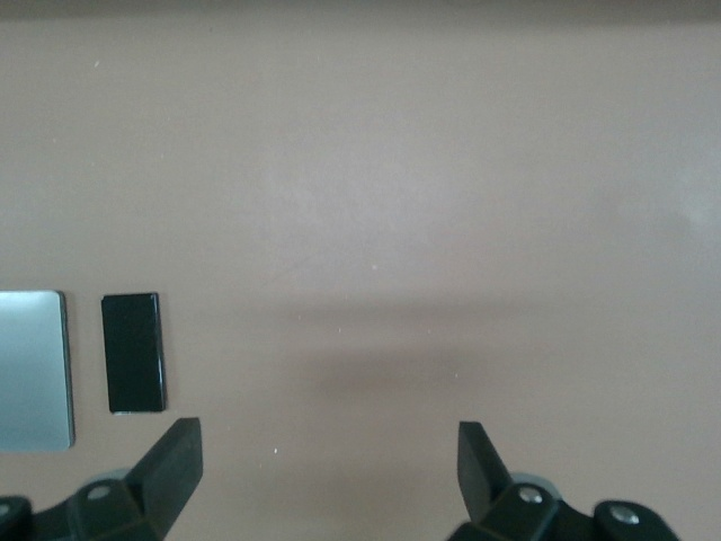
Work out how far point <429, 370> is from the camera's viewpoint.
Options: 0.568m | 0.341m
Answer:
0.568m
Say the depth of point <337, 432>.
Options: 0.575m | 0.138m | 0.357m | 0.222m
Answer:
0.575m
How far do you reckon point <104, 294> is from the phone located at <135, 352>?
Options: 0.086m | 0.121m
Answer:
0.086m
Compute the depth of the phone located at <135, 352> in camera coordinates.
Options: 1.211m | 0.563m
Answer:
0.563m
